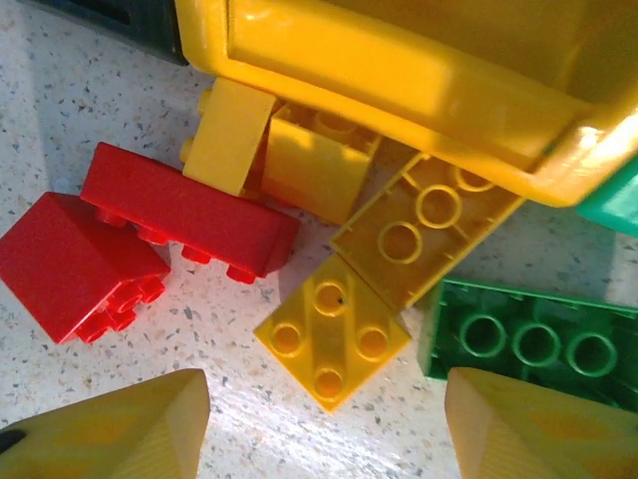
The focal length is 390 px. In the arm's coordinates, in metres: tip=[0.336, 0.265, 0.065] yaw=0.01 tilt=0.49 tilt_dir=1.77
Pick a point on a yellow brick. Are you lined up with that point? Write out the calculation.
Yellow brick: pixel (235, 110)
Spot straight below the gripper: (330, 372)
Gap right in the image ≈ -0.028 m
Gap up in the image ≈ 0.074 m
Image right, in the arm's axes = (cos(yaw), sin(yaw)) = (cos(0.01), sin(0.01)) = (1.000, 0.010)
Image up, in the arm's axes = (-sin(yaw), cos(yaw)) = (-0.010, 1.000)
Move = gap right × image right + gap up × image up = -0.028 × (1.000, 0.010) + 0.074 × (-0.010, 1.000) = (-0.029, 0.074) m
Target = tip + move = (0.336, 0.265) + (-0.029, 0.074) = (0.307, 0.339) m
Distance to move = √((-0.029)² + 0.074²) = 0.079 m
Lined up (within 0.02 m)? 0.079 ≥ 0.02, so no
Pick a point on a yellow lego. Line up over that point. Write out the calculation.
Yellow lego: pixel (333, 333)
Spot straight below the gripper: (330, 372)
Gap right in the image ≈ 0.000 m
Gap up in the image ≈ 0.010 m
Image right, in the arm's axes = (cos(yaw), sin(yaw)) = (cos(0.01), sin(0.01)) = (1.000, 0.010)
Image up, in the arm's axes = (-sin(yaw), cos(yaw)) = (-0.010, 1.000)
Move = gap right × image right + gap up × image up = 0.000 × (1.000, 0.010) + 0.010 × (-0.010, 1.000) = (0.000, 0.010) m
Target = tip + move = (0.336, 0.265) + (0.000, 0.010) = (0.336, 0.275) m
Distance to move = √(0.000² + 0.010²) = 0.010 m
Lined up to begin with (within 0.02 m)? 0.010 < 0.02, so yes
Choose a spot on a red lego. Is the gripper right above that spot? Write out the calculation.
Red lego: pixel (81, 271)
Spot straight below the gripper: (330, 372)
Gap right in the image ≈ -0.079 m
Gap up in the image ≈ 0.027 m
Image right, in the arm's axes = (cos(yaw), sin(yaw)) = (cos(0.01), sin(0.01)) = (1.000, 0.010)
Image up, in the arm's axes = (-sin(yaw), cos(yaw)) = (-0.010, 1.000)
Move = gap right × image right + gap up × image up = -0.079 × (1.000, 0.010) + 0.027 × (-0.010, 1.000) = (-0.079, 0.026) m
Target = tip + move = (0.336, 0.265) + (-0.079, 0.026) = (0.257, 0.291) m
Distance to move = √((-0.079)² + 0.026²) = 0.083 m
Lined up (within 0.02 m)? 0.083 ≥ 0.02, so no
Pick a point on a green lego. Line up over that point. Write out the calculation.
Green lego: pixel (574, 346)
Spot straight below the gripper: (330, 372)
Gap right in the image ≈ 0.071 m
Gap up in the image ≈ 0.003 m
Image right, in the arm's axes = (cos(yaw), sin(yaw)) = (cos(0.01), sin(0.01)) = (1.000, 0.010)
Image up, in the arm's axes = (-sin(yaw), cos(yaw)) = (-0.010, 1.000)
Move = gap right × image right + gap up × image up = 0.071 × (1.000, 0.010) + 0.003 × (-0.010, 1.000) = (0.071, 0.004) m
Target = tip + move = (0.336, 0.265) + (0.071, 0.004) = (0.407, 0.269) m
Distance to move = √(0.071² + 0.004²) = 0.071 m
Lined up to begin with (within 0.02 m)? 0.071 ≥ 0.02, so no
